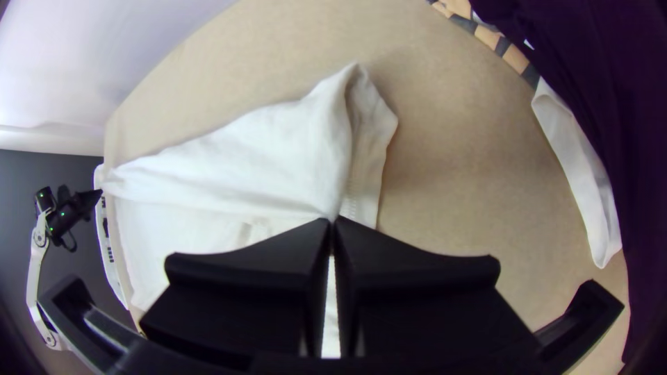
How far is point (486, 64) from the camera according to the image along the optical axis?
11.9cm

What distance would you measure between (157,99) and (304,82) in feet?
0.934

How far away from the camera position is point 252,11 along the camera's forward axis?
0.208m

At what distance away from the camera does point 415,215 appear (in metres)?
0.136

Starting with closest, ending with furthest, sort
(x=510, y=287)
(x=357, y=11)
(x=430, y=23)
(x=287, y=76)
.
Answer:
(x=510, y=287), (x=430, y=23), (x=357, y=11), (x=287, y=76)

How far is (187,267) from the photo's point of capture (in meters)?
0.036

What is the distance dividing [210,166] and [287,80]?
0.340 feet

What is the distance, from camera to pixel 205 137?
20.9cm

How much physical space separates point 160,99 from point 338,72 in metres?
0.298

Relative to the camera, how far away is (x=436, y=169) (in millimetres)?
132

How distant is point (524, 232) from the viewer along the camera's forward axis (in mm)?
105

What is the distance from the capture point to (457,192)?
12.6 centimetres

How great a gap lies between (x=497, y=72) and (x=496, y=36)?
0.077ft

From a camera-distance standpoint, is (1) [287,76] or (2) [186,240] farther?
(2) [186,240]

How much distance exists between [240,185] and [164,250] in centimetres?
21.9

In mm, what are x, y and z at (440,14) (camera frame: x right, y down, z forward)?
(74, -101, 131)

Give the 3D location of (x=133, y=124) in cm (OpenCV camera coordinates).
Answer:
(-39.9, -6.9, 34.5)

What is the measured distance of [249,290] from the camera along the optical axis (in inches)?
1.42

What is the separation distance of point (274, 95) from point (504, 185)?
177mm

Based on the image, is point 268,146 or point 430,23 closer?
point 430,23

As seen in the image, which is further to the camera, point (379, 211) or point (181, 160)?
point (181, 160)

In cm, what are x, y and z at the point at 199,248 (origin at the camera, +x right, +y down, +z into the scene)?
(-14.6, 9.8, 21.7)

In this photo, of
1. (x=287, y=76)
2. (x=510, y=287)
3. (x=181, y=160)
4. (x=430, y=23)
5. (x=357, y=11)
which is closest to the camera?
(x=510, y=287)
